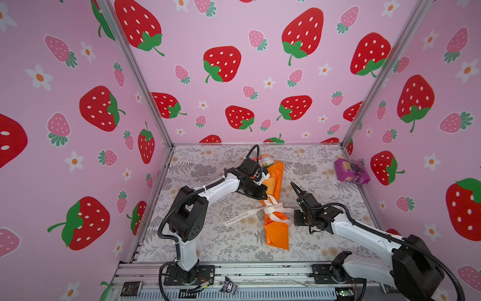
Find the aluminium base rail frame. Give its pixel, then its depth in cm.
(133, 281), 73.3 cm
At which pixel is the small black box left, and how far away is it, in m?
(129, 288), 0.706 m
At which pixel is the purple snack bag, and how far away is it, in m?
(351, 171), 1.021 m
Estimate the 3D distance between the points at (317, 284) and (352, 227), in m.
0.355
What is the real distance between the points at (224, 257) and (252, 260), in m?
0.123
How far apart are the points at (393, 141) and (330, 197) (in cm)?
39.6
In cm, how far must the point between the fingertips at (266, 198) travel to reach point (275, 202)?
4.7
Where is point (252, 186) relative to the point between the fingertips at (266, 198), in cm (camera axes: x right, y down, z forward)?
-7.0, -6.9, -9.9
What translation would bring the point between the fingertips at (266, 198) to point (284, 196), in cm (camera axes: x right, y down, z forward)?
10.8, 1.0, 11.1
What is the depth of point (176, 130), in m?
1.187
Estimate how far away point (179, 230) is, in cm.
49.5
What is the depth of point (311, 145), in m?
1.243
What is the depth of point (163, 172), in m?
1.143
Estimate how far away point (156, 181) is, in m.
1.107
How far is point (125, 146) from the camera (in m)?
0.831
